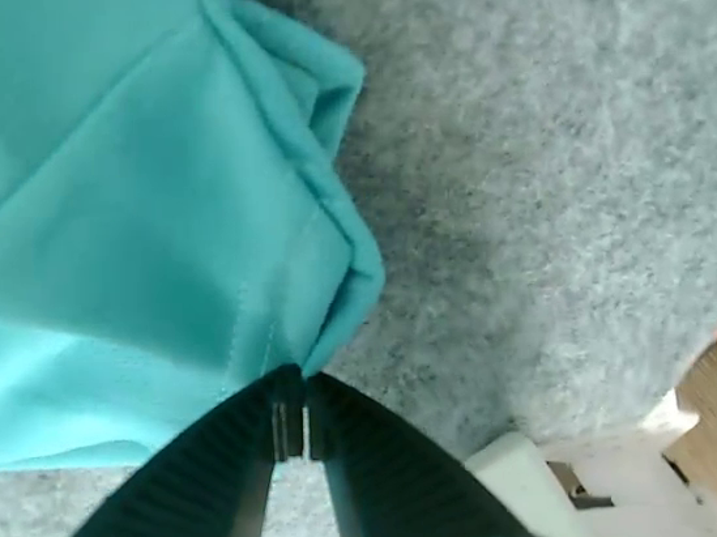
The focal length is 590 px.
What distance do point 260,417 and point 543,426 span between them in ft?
0.34

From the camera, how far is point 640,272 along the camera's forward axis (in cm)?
15.9

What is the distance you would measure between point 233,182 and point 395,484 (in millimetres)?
62

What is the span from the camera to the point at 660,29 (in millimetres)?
125

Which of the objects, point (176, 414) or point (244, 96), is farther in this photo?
point (176, 414)

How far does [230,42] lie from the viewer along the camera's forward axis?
0.324 feet

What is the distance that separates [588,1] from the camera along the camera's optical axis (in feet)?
0.39

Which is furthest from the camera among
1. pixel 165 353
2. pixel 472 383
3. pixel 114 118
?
pixel 472 383

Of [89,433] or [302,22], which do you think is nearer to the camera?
[302,22]

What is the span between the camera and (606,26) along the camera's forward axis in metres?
0.12

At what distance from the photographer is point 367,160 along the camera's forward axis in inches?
4.92

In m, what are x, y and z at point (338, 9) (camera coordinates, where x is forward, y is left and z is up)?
(0.106, 0.004, 0.046)

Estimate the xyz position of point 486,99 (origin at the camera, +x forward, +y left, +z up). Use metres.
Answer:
(0.125, -0.026, 0.035)

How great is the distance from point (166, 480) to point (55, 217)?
0.05 metres

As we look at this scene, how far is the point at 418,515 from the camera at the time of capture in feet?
0.29

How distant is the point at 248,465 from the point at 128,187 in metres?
0.05

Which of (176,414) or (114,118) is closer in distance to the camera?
(114,118)

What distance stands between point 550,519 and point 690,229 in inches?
3.34

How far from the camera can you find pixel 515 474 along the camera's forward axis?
0.17 m

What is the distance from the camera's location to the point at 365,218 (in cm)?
13.2

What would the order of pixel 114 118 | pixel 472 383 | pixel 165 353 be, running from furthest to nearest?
pixel 472 383
pixel 165 353
pixel 114 118

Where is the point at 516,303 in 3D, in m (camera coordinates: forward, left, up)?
(0.157, -0.042, -0.009)

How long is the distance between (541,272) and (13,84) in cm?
12.2
